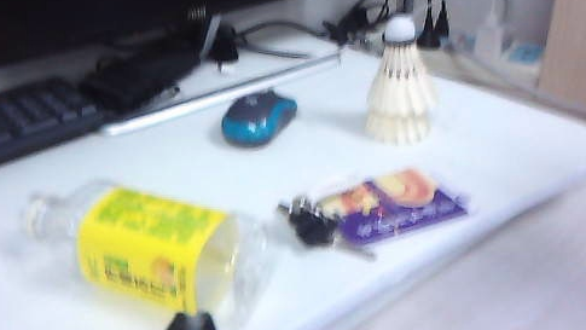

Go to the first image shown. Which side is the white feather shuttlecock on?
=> right
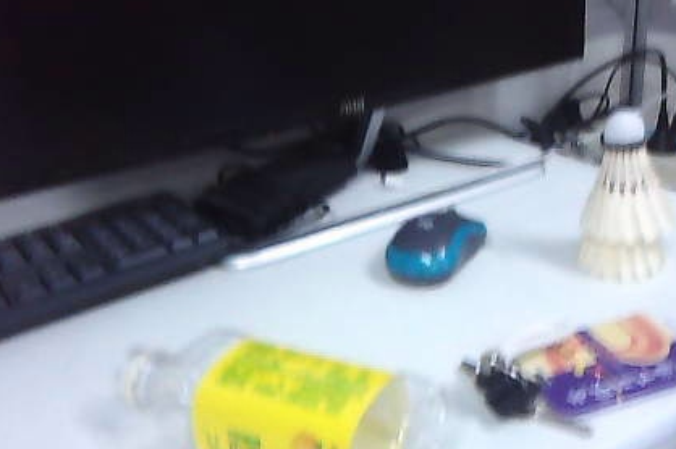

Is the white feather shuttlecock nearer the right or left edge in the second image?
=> right
